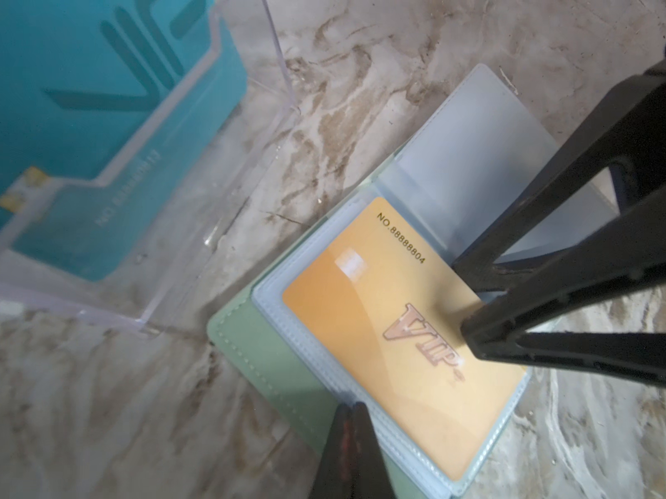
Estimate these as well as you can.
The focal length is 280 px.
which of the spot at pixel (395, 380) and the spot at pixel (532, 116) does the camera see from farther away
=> The spot at pixel (532, 116).
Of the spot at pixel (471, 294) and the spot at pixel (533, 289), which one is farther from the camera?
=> The spot at pixel (471, 294).
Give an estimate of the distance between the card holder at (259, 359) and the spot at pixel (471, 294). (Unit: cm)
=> Approximately 8.2 cm.
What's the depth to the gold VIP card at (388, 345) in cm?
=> Approximately 9.8 cm.
